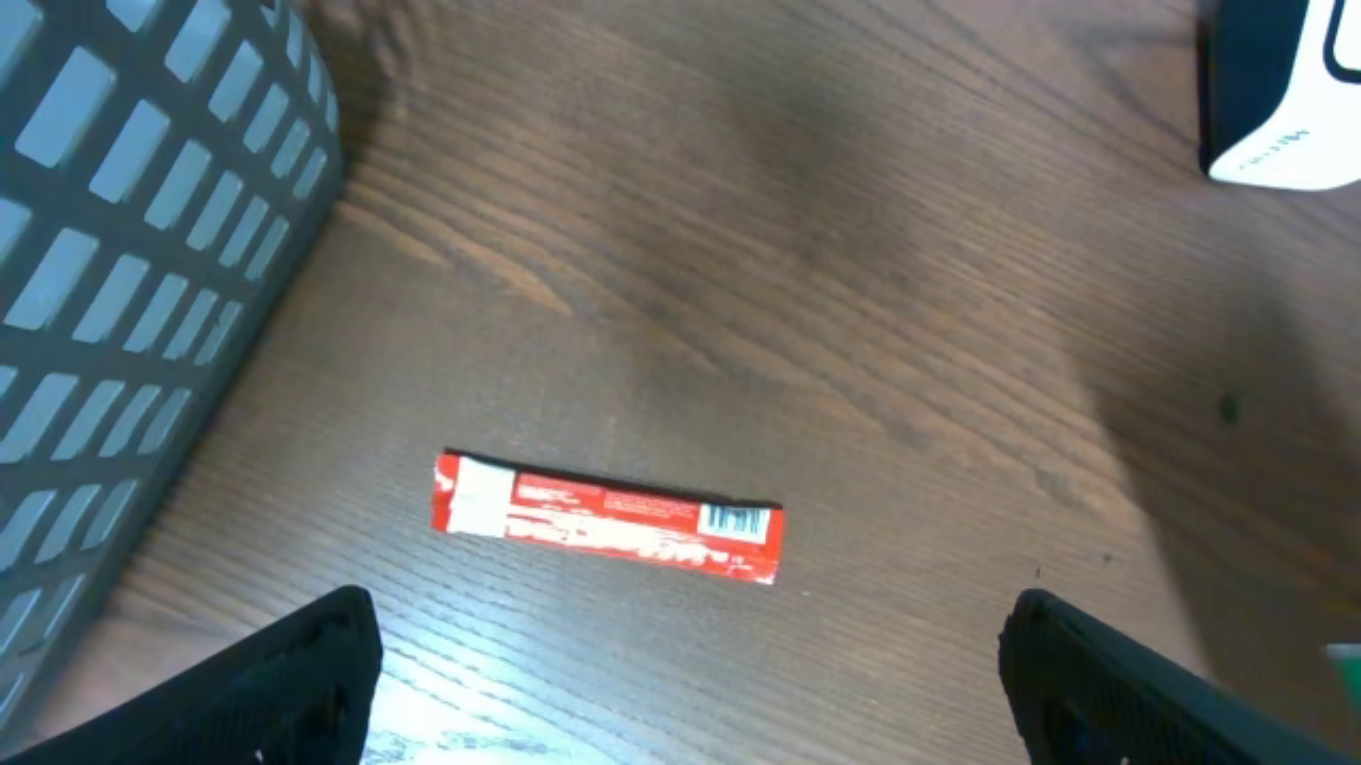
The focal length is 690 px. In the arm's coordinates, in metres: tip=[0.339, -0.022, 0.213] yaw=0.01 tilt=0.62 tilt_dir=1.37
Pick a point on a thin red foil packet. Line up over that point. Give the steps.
Thin red foil packet: pixel (602, 517)
Going straight down, the gripper lands at: (610, 531)
Offset right in the image ≈ -0.003 m
Offset up in the image ≈ 0.007 m
Image right, in the arm's axes = (cos(yaw), sin(yaw)) = (cos(0.01), sin(0.01)) = (1.000, 0.010)
Image up, in the arm's axes = (-sin(yaw), cos(yaw)) = (-0.010, 1.000)
Move = offset right × image right + offset up × image up = -0.003 × (1.000, 0.010) + 0.007 × (-0.010, 1.000) = (-0.003, 0.007) m
New position = tip + move = (0.339, -0.022) + (-0.003, 0.007) = (0.336, -0.015) m
Length of the move = √((-0.003)² + 0.007²) = 0.008 m
Lined up already (within 0.02 m)? 0.008 < 0.02, so yes
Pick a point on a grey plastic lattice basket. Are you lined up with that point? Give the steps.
Grey plastic lattice basket: pixel (173, 147)
Going straight down, the gripper lands at: (610, 531)
Offset right in the image ≈ -0.132 m
Offset up in the image ≈ 0.114 m
Image right, in the arm's axes = (cos(yaw), sin(yaw)) = (cos(0.01), sin(0.01)) = (1.000, 0.010)
Image up, in the arm's axes = (-sin(yaw), cos(yaw)) = (-0.010, 1.000)
Move = offset right × image right + offset up × image up = -0.132 × (1.000, 0.010) + 0.114 × (-0.010, 1.000) = (-0.133, 0.113) m
New position = tip + move = (0.339, -0.022) + (-0.133, 0.113) = (0.206, 0.091) m
Length of the move = √((-0.133)² + 0.113²) = 0.175 m
Lined up (within 0.02 m)? 0.175 ≥ 0.02, so no
